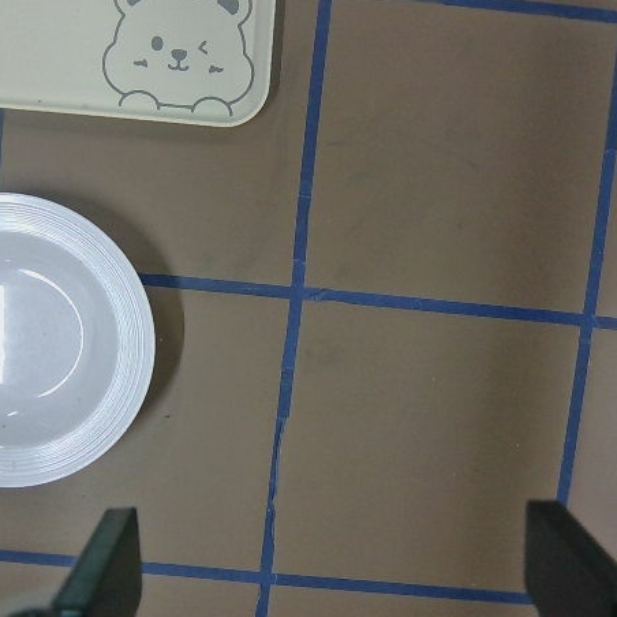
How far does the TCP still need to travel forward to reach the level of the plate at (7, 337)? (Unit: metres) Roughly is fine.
around 0.34m
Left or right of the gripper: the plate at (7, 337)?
left
